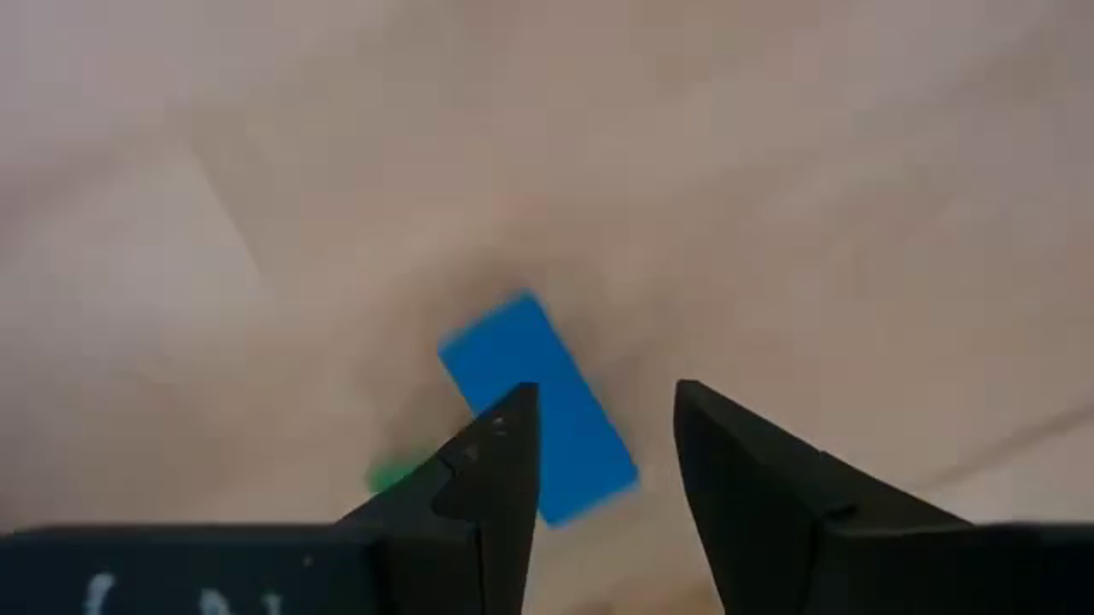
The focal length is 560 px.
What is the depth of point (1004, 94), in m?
0.157
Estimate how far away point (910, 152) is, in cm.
15.8
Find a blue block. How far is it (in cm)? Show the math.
Pixel: (506, 351)
Opposite edges: (482, 319), (594, 505)
Size in the image = sqrt((594 - 482)**2 + (505 - 319)**2) = 217 px
Actual size ~ 5.9 cm
Depth = focal length * actual size / size in the image = 560 * 5.9 / 217 = 15.2 cm
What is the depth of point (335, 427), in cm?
16.1
